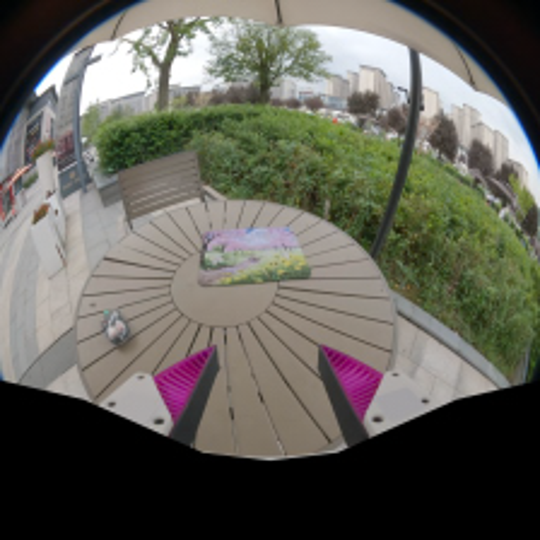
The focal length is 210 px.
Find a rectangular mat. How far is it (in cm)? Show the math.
Pixel: (254, 254)
Opposite edges: (201, 255), (302, 255)
Size in the image = 302 − 201 = 101 px
Actual size ≈ 26.5 cm
Depth = focal length × actual size ÷ size in the image = 210 × 26.5 ÷ 101 = 55.1 cm
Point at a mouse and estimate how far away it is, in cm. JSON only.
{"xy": [114, 324], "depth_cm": 34.0}
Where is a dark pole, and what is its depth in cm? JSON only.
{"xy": [401, 165], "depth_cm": 68.7}
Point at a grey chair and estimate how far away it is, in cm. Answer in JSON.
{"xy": [160, 179], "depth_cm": 99.9}
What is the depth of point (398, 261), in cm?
140.8
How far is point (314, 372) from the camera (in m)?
0.332
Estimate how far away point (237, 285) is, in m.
0.468
